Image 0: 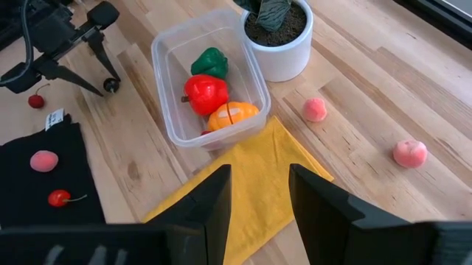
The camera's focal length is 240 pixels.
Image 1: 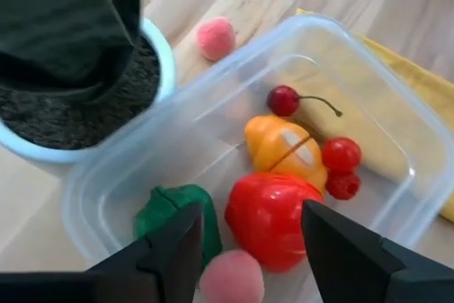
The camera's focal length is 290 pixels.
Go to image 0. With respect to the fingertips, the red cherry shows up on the left side of the frame.
